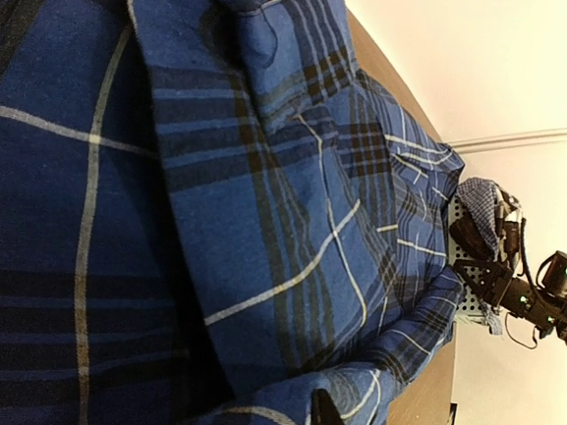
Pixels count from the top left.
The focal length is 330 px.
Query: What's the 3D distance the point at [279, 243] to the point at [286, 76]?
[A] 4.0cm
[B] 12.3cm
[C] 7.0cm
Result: C
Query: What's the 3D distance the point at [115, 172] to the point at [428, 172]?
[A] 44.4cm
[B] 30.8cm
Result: A
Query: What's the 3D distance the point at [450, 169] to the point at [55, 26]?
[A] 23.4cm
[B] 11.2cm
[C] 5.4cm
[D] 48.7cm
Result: D
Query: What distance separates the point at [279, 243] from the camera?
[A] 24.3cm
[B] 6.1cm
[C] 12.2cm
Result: C
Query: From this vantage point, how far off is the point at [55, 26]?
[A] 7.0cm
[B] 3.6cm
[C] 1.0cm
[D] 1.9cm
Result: A
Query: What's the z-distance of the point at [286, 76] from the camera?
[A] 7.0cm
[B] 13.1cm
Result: B
